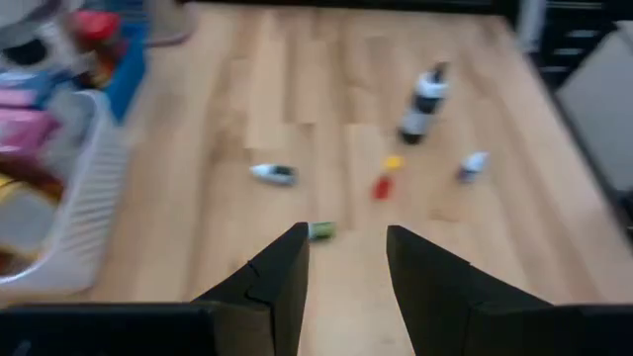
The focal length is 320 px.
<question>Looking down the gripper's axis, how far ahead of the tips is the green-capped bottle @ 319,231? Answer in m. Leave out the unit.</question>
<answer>0.199</answer>
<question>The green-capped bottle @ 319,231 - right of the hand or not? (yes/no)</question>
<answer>No</answer>
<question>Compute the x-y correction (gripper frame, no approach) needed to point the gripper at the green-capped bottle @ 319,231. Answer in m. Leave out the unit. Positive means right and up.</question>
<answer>-0.010, -0.108</answer>
